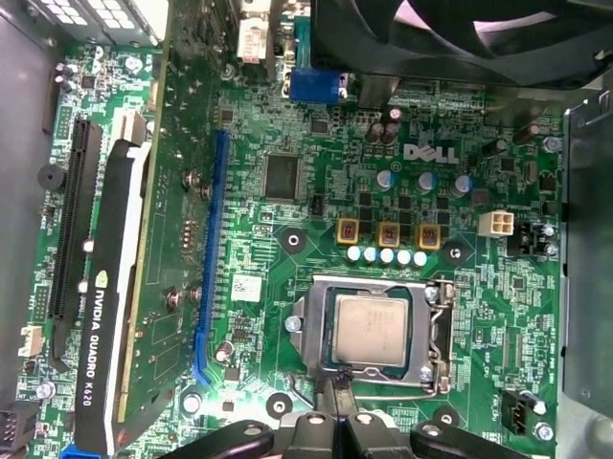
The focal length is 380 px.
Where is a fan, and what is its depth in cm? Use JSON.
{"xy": [459, 39], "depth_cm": 12.1}
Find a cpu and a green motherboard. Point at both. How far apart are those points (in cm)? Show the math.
Cpu: at (372, 328), depth ≈ 16.8 cm
Green motherboard: at (316, 143), depth ≈ 18.1 cm
Gap in the image plane ≈ 8.8 cm
Depth gap = 18.1 - 16.8 = 1.3 cm
Straight-line distance = sqrt(gap in the image plane^2 + depth gap^2) = sqrt(8.8^2 + 1.3^2) = 8.9 cm
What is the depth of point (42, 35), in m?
0.174
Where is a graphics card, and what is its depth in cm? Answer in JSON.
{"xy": [115, 286], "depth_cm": 10.4}
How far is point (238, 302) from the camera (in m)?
0.174
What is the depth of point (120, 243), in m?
0.105
